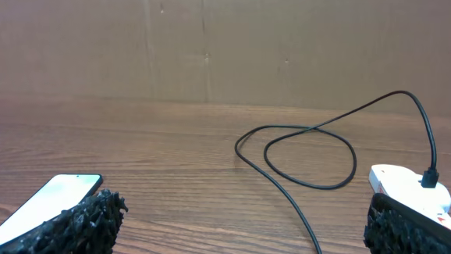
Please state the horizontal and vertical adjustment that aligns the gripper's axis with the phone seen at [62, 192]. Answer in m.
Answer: 0.255 metres left and 0.173 metres down
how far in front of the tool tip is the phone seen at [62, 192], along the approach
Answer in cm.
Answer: 19.5 centimetres
